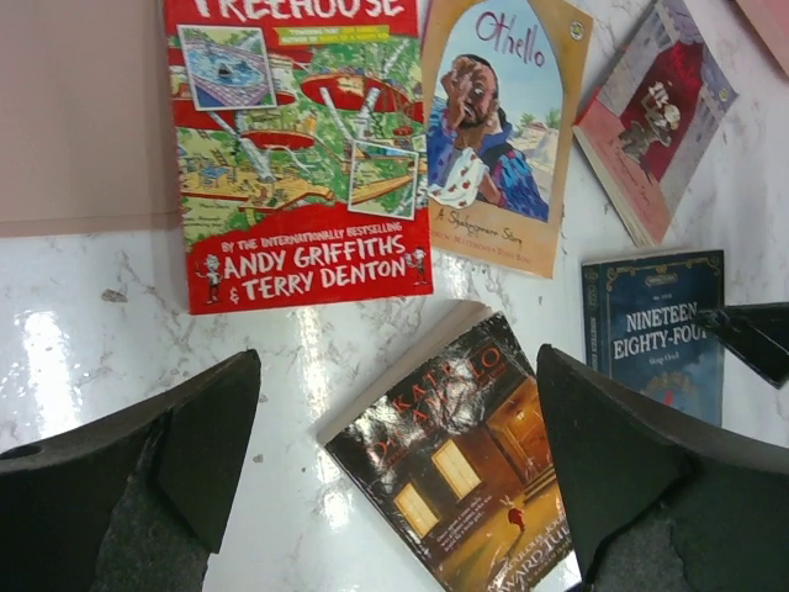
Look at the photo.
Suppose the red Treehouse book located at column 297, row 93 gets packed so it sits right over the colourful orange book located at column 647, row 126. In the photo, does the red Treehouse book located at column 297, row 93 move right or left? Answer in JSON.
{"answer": "right"}
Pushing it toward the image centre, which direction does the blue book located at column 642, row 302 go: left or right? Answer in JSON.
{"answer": "left"}
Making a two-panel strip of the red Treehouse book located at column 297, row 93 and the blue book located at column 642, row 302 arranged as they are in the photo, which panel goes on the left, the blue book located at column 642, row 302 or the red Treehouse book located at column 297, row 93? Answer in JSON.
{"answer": "the red Treehouse book"}
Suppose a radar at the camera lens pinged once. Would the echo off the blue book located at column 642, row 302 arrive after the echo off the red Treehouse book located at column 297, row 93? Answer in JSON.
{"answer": "yes"}
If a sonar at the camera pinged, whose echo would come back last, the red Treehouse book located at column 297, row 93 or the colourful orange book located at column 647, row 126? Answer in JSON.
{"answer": "the colourful orange book"}
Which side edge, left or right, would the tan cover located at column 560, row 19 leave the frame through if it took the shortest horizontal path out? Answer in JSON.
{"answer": "right"}
